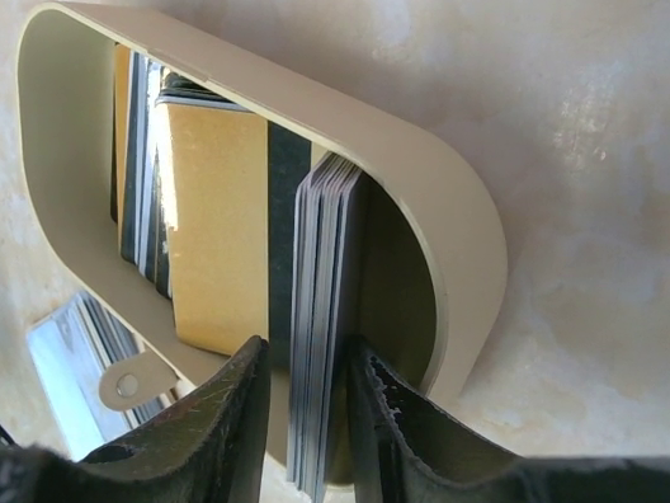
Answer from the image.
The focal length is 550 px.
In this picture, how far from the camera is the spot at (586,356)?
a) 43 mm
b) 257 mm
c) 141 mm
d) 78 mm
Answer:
c) 141 mm
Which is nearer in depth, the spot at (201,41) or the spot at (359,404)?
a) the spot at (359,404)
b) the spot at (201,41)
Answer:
a) the spot at (359,404)
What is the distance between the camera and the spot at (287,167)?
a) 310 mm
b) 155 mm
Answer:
b) 155 mm
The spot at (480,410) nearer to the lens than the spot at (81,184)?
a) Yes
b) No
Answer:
a) Yes
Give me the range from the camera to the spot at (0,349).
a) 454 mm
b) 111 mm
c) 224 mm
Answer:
a) 454 mm
